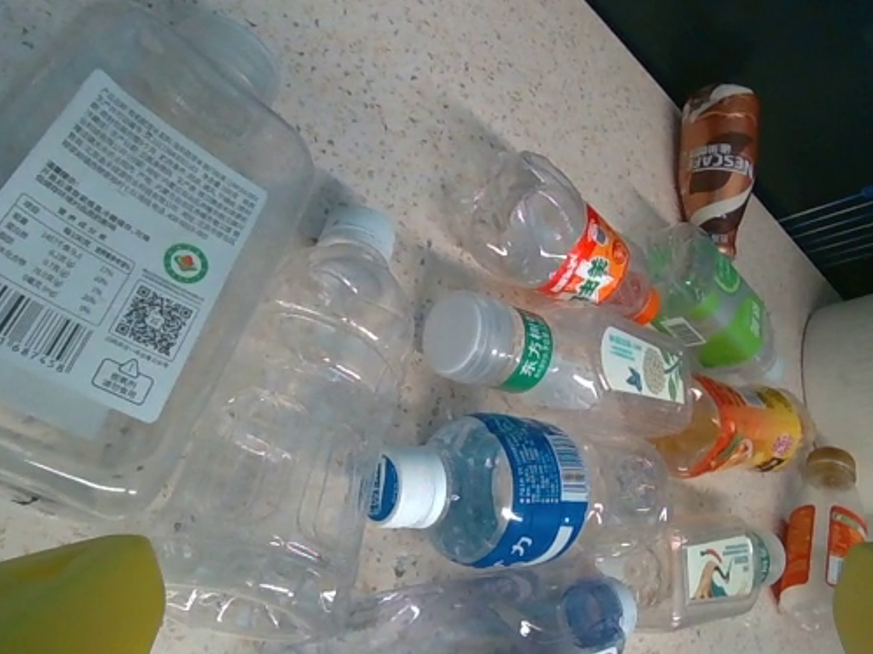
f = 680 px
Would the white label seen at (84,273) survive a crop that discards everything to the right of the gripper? yes
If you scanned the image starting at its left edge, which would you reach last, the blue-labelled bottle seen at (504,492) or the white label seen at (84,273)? the blue-labelled bottle
